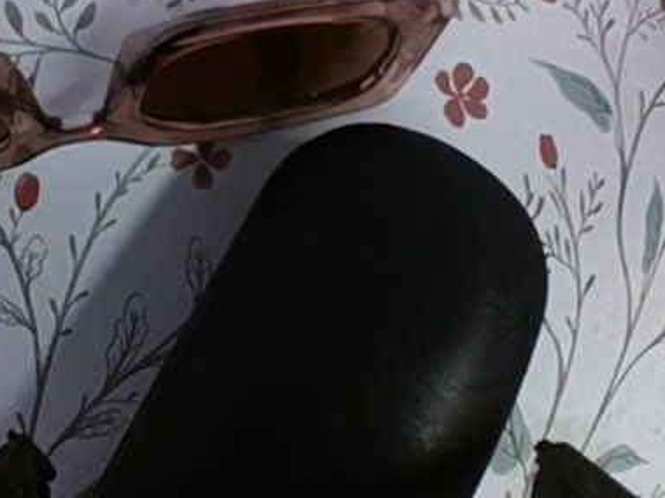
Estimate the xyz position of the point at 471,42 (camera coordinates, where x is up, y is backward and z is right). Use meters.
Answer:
(0.054, -0.149, 0.037)

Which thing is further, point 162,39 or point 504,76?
point 504,76

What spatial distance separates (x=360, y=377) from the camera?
10.0 centimetres

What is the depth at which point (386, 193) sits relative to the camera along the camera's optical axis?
0.351 ft

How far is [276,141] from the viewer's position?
0.430 feet

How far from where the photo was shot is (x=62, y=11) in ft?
0.386

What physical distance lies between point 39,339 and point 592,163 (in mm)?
148

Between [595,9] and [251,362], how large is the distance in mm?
150

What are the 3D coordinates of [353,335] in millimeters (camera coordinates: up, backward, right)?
(-15, -101, 4)

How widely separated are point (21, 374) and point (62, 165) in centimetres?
4.5

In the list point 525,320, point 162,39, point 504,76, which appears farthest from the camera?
point 504,76

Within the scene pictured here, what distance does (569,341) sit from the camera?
0.497 feet

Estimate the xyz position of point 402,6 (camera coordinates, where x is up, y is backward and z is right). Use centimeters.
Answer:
(4.1, -9.5, 1.2)

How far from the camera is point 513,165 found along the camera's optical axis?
0.491 feet

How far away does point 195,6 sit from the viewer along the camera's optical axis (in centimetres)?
12.7

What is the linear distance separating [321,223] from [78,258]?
5.3 cm

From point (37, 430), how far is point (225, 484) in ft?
0.157

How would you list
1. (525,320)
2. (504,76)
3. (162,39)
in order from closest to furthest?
1. (162,39)
2. (525,320)
3. (504,76)

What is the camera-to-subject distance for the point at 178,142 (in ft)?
0.395

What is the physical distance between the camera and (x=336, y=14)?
0.092 meters

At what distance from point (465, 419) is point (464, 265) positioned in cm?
2.8
